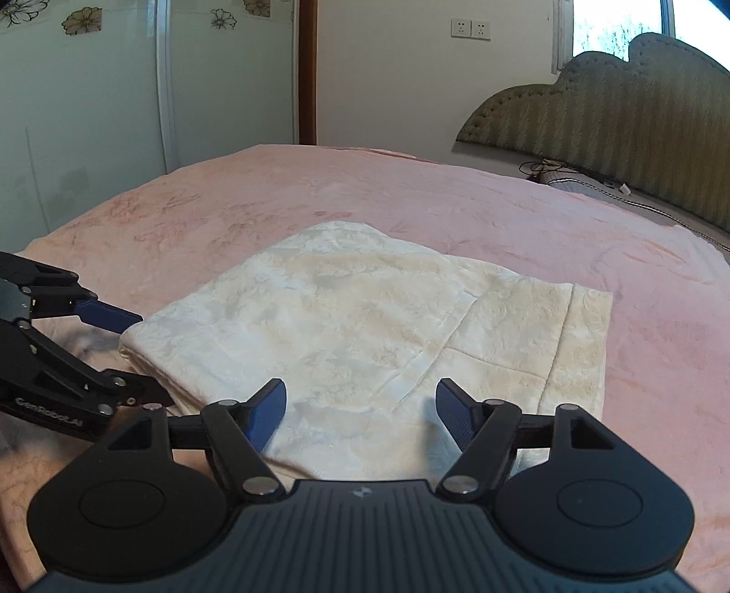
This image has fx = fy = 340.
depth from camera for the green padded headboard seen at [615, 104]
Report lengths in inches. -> 37.6
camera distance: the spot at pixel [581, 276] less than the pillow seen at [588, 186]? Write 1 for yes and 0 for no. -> 1
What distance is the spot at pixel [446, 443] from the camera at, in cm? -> 14.9
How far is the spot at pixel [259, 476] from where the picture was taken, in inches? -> 2.4
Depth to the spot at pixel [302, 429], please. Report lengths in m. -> 0.150
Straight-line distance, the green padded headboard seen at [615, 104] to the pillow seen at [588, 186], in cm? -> 44.9
